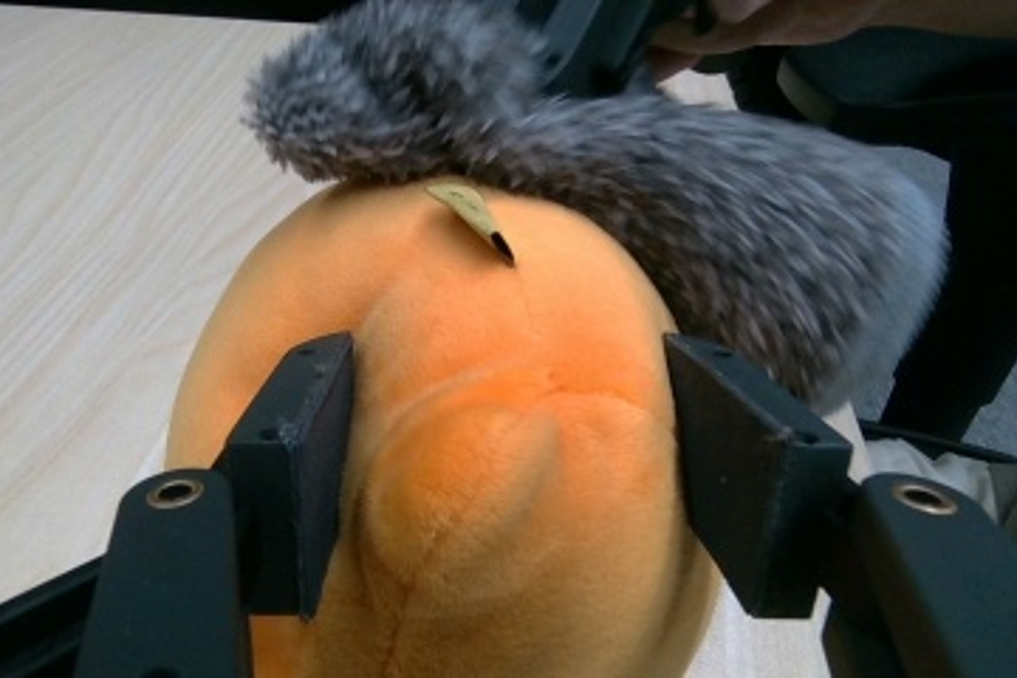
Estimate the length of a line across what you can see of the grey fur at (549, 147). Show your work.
Physical size ≈ 12.6 cm
Endpoints: (306, 37), (921, 315)
Size in the image = √((921 − 306)² + (315 − 37)²) = 675 px
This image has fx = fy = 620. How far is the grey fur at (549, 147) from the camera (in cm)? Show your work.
Distance = focal length × physical size ÷ size in the image = 620 × 12.6 ÷ 675 = 11.6 cm
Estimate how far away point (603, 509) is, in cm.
7.4
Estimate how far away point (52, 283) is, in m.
0.256
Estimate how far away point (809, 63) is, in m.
0.308
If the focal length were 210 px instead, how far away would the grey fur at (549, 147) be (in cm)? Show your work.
Distance = focal length × physical size ÷ size in the image = 210 × 12.6 ÷ 675 = 3.9 cm
